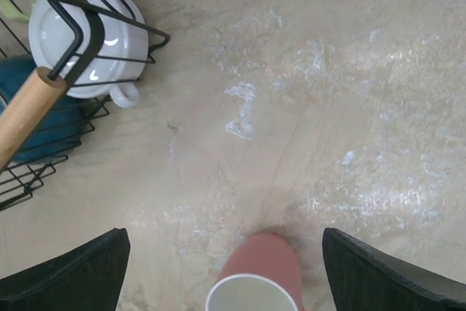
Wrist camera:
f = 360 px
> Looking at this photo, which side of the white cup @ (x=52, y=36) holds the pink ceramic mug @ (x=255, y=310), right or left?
right
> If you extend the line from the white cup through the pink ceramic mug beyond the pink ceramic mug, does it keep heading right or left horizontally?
right
